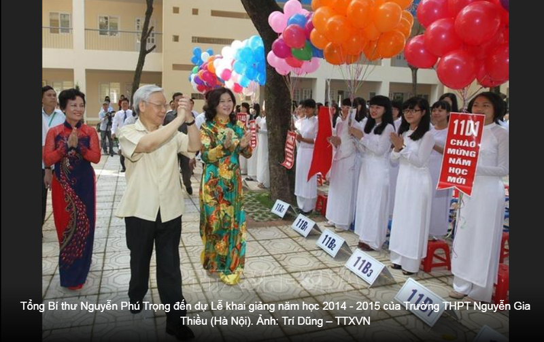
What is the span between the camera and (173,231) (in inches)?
113

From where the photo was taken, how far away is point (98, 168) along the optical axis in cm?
991

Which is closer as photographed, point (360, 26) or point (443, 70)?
point (443, 70)

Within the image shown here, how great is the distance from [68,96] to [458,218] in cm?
352

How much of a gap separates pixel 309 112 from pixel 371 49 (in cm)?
184

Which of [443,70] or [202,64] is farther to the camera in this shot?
[202,64]

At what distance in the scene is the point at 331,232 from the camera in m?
4.62

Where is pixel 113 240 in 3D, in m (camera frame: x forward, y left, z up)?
(4.85, 1.90, -0.83)

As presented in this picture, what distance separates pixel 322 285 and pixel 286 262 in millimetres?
636

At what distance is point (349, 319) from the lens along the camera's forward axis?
123 inches

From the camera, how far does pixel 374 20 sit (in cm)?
411

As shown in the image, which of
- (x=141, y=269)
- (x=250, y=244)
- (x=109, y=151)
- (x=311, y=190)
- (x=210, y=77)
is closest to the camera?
(x=141, y=269)

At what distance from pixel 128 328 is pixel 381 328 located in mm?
1845

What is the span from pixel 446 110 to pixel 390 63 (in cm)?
1819

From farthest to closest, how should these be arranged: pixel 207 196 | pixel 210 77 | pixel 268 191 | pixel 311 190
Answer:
pixel 210 77
pixel 268 191
pixel 311 190
pixel 207 196

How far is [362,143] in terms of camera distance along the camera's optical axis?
4.63 metres

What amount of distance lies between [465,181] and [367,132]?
5.86 feet

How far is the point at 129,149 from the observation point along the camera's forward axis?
2.65 metres

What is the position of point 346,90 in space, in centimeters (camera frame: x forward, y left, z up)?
(2228, -410, 446)

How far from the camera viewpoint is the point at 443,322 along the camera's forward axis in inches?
118

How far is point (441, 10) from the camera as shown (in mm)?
3395

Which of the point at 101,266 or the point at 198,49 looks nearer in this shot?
the point at 101,266

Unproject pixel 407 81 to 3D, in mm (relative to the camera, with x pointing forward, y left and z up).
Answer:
(21500, -7209, 4734)
